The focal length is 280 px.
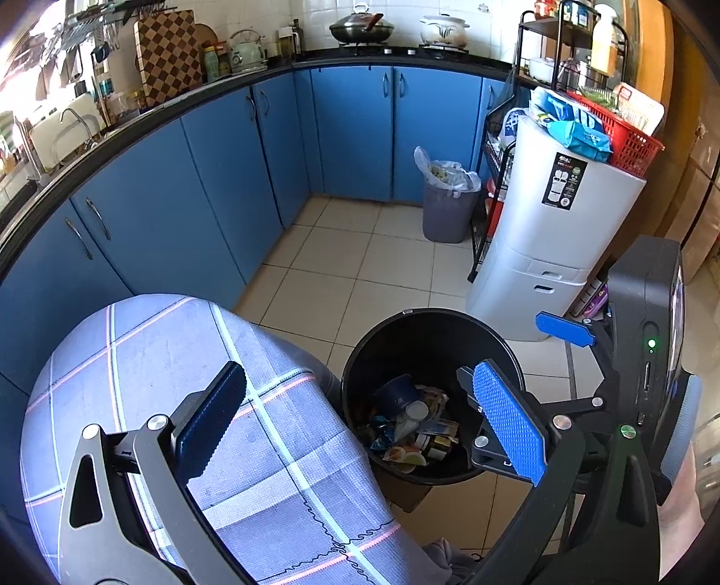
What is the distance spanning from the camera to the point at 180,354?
0.244 metres

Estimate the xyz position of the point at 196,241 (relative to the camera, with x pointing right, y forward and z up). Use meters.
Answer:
(-0.495, 0.734, 0.147)

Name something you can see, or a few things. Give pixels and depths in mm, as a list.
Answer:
- round black bin (407,316): 357 mm
- tall white container (554,234): 565 mm
- blue plaid cloth (135,360): 236 mm
- plastic bag (469,181): 1029 mm

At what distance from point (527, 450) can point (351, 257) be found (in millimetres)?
1171

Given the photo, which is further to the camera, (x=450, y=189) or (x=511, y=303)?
(x=450, y=189)

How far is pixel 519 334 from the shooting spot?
89.1cm

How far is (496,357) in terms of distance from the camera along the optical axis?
33.1 centimetres

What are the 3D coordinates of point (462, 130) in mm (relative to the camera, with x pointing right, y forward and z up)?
(460, 1029, 709)

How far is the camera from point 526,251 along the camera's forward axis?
2.089 feet

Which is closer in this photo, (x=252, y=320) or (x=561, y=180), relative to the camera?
(x=561, y=180)

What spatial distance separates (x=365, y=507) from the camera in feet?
0.523

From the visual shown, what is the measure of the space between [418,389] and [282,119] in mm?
1149

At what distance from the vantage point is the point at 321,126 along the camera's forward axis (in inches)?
46.10

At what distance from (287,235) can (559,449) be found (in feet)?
4.492

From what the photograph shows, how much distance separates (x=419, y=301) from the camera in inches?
41.35

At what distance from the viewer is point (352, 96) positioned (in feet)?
3.361

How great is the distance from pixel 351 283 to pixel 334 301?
10.9 centimetres

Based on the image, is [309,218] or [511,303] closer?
[511,303]
